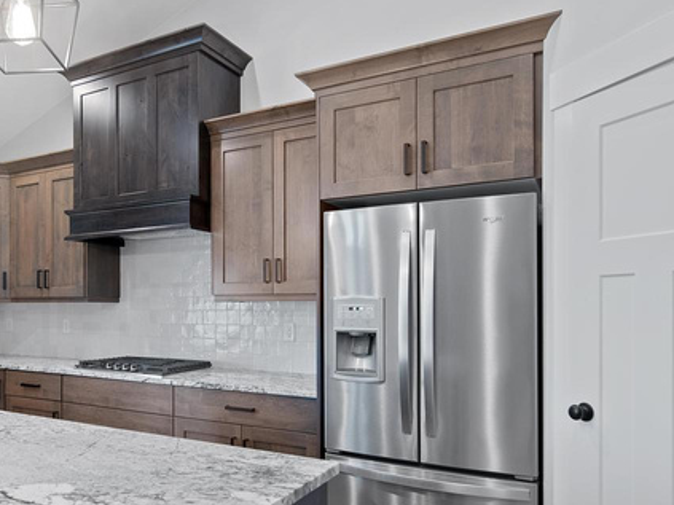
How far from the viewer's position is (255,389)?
3.10 m

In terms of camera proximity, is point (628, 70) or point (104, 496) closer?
point (104, 496)

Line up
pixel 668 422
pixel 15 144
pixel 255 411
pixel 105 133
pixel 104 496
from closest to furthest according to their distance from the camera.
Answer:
pixel 104 496 → pixel 668 422 → pixel 255 411 → pixel 105 133 → pixel 15 144

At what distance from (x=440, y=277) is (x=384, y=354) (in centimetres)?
40

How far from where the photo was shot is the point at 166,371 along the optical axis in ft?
12.0

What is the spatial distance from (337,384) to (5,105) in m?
3.48

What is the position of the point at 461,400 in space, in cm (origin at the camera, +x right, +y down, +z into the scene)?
(48, 61, 264)

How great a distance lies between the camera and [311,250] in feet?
10.9

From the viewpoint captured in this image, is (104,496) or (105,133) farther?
(105,133)

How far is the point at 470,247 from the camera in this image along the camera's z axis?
8.78 ft

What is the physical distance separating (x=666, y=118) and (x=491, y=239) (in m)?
0.71

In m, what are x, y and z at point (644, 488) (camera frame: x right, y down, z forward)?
(0.93, 0.74, 2.09)

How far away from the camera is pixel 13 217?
177 inches

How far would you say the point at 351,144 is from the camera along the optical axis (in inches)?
120

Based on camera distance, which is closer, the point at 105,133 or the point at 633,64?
the point at 633,64

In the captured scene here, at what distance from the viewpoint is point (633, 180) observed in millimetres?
2228

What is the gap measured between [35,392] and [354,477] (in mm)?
2372

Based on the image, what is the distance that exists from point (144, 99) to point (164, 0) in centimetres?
81

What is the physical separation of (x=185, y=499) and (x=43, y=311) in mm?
4079

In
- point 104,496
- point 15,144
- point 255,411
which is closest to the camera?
point 104,496

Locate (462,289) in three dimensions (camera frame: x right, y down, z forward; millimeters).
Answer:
(475, 164, 2678)

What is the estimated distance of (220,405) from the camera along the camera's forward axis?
3215 millimetres

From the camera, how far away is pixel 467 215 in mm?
2691
